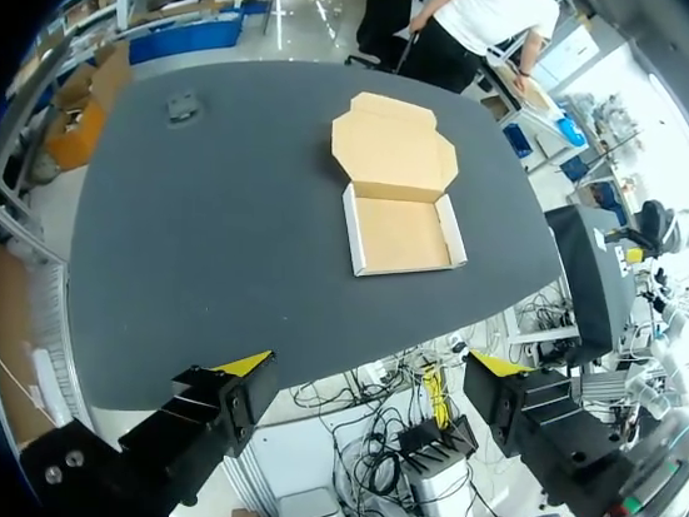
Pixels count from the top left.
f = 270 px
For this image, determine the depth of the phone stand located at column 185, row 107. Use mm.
about 391 mm
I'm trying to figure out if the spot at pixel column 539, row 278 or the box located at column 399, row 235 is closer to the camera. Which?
the box located at column 399, row 235
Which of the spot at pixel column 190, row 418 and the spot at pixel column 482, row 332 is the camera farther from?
the spot at pixel column 482, row 332
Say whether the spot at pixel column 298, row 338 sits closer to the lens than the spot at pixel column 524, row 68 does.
yes
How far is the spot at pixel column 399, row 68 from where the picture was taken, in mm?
about 1190 mm
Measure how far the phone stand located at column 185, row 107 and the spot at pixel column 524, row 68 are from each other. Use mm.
about 1694 mm
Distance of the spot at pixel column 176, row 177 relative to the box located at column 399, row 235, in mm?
about 402 mm
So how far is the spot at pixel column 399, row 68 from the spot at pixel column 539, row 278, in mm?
about 1322 mm
